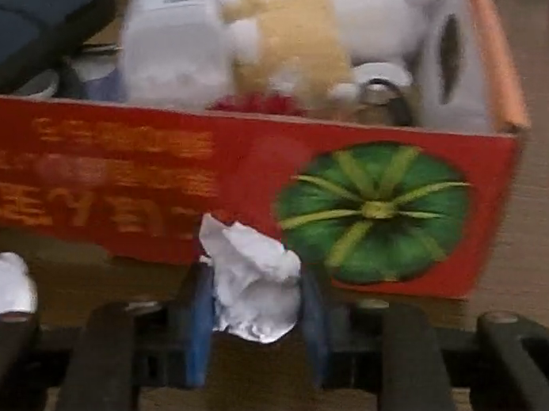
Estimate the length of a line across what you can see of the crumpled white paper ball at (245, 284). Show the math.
Physical span ≈ 2.6 cm
Edge pixels: (232, 334), (259, 232)
Span in pixels = √((259 - 232)² + (334 - 232)²) = 106 px
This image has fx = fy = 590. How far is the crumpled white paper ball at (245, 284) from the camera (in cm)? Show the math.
Depth = focal length × physical span / span in pixels = 590 × 2.6 / 106 = 14.5 cm
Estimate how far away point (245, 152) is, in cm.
16.9
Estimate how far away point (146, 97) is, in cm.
23.9
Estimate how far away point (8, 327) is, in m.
0.083
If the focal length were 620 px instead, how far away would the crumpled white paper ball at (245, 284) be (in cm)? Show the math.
Depth = focal length × physical span / span in pixels = 620 × 2.6 / 106 = 15.2 cm
